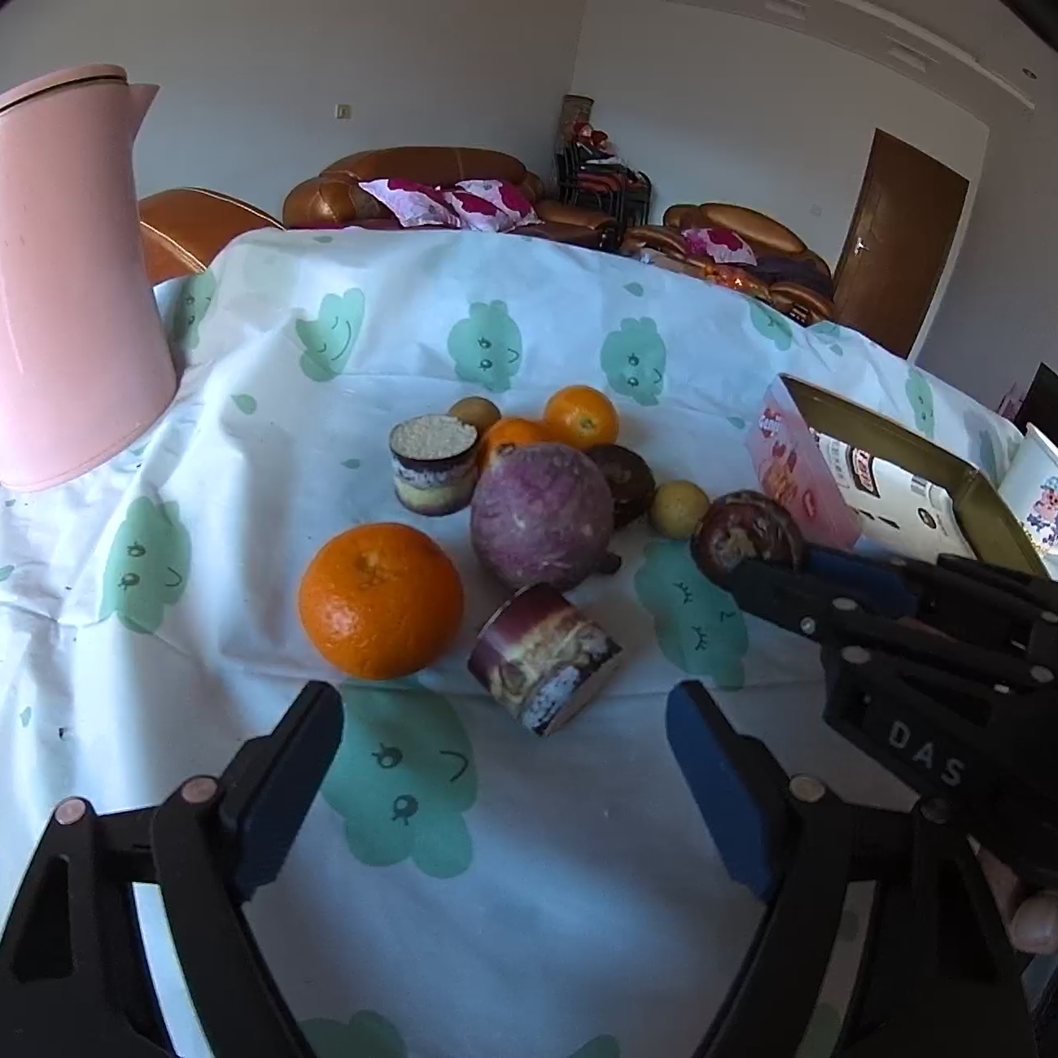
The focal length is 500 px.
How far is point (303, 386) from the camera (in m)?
0.233
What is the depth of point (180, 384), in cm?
25.1
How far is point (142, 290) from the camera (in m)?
0.191
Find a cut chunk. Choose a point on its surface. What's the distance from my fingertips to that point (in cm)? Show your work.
Where the fingertips would meet: at (502, 686), depth: about 13.1 cm
Cut chunk: at (546, 655), depth: about 12.0 cm
Ahead = object depth - fingertip depth = 12.0 - 13.1 = -1.1 cm
Right of the fingertips: about 1.1 cm
Down from the fingertips: about -1.1 cm
Total distance = sqrt(ahead^2 + right^2 + down^2) = sqrt((-1.1)^2 + 1.1^2 + (-1.1)^2) = 1.9 cm
